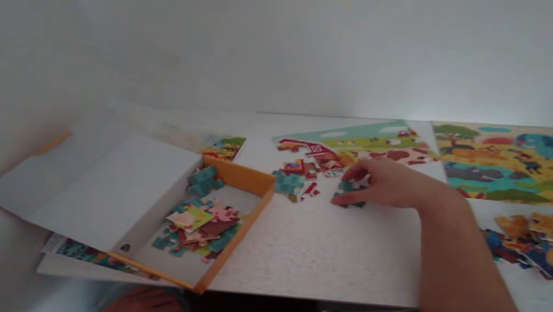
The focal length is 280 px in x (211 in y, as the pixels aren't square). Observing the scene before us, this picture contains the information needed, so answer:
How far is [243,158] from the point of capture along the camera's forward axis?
0.501m

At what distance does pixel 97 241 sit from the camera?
0.282 m

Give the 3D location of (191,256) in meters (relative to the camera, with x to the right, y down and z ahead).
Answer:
(-0.111, 0.169, 0.337)

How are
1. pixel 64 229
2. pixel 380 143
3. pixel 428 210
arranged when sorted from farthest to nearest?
pixel 380 143 > pixel 428 210 > pixel 64 229

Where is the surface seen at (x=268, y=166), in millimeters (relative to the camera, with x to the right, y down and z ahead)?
(-14, 23, 487)

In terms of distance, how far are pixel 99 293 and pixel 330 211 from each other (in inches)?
17.05

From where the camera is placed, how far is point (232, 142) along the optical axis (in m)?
0.528

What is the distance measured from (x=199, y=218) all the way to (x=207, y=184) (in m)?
0.076

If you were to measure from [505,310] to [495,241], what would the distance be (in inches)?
6.12

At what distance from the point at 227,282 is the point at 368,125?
17.80 inches

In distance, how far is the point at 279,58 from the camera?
22.93 inches

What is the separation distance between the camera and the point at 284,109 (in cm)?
57.4

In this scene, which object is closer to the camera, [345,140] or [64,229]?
[64,229]

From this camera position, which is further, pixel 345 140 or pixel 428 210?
pixel 345 140

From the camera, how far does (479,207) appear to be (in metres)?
0.459

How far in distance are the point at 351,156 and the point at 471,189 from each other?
0.195 m

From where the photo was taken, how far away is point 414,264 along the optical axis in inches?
14.05

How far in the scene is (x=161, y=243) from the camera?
0.345 metres

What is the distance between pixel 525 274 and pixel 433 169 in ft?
0.751

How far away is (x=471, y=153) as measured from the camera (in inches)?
21.89

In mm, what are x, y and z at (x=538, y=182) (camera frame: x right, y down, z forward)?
(411, 62, 511)

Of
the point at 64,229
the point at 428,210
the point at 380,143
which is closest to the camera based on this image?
the point at 64,229
